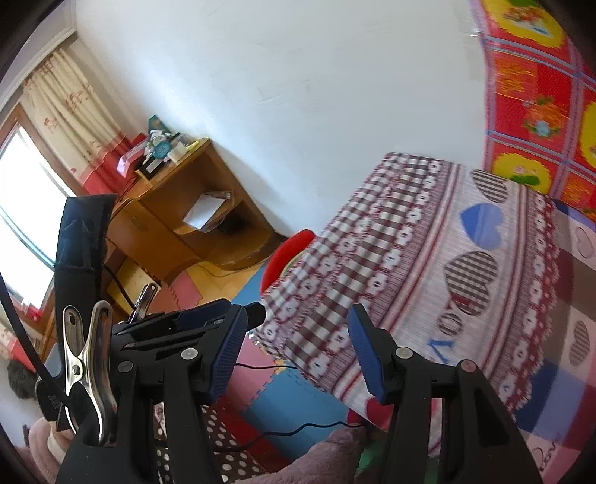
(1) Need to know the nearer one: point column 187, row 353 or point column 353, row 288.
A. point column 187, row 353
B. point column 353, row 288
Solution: A
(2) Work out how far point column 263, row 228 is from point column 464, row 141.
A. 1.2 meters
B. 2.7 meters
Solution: A
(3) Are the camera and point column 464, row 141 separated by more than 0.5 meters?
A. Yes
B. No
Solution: B
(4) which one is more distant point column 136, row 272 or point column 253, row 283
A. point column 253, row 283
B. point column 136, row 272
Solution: B
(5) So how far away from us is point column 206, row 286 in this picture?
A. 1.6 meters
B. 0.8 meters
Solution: A
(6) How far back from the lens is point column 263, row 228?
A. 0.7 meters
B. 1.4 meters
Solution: B
